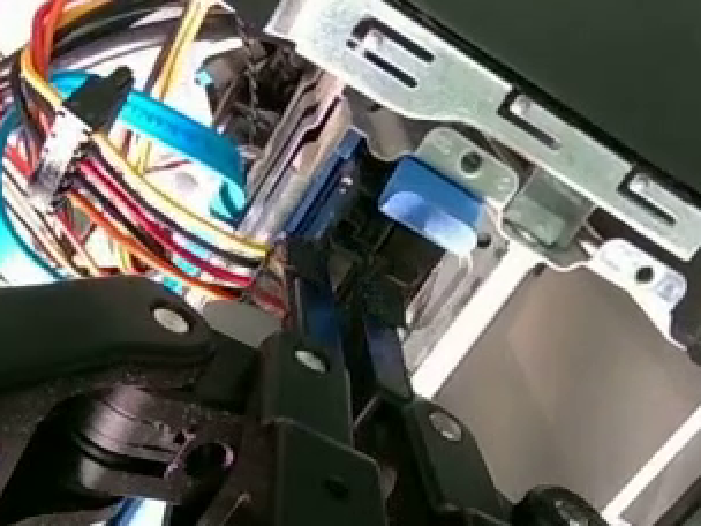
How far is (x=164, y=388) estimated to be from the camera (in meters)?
0.107

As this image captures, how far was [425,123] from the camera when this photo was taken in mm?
151

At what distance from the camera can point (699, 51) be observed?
13.3 centimetres

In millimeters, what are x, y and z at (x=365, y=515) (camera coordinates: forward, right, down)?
(87, 1, 25)

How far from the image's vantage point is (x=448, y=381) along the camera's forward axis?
1.087ft

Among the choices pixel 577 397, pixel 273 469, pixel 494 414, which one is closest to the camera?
pixel 273 469

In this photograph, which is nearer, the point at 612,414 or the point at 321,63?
the point at 321,63

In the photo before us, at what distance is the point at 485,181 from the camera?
0.500ft

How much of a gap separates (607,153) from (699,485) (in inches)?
2.43

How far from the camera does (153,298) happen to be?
113 millimetres

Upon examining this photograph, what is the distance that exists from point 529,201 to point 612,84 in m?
0.032

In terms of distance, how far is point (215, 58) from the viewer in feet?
0.918

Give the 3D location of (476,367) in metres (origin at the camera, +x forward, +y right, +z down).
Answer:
(0.317, 0.043, 0.037)

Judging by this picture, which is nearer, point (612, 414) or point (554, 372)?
point (612, 414)

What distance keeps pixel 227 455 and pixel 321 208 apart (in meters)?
0.064

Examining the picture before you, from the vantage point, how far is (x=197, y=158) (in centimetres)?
20.1

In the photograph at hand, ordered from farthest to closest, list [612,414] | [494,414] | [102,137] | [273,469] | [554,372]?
[494,414], [554,372], [612,414], [102,137], [273,469]

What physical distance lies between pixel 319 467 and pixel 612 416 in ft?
0.445

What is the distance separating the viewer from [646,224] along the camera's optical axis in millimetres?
147

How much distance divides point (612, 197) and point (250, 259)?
0.200 ft

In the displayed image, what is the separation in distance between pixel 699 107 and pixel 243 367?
2.92 inches

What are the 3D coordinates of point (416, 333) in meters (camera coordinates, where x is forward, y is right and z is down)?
(0.172, 0.012, 0.013)

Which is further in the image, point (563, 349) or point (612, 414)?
point (563, 349)
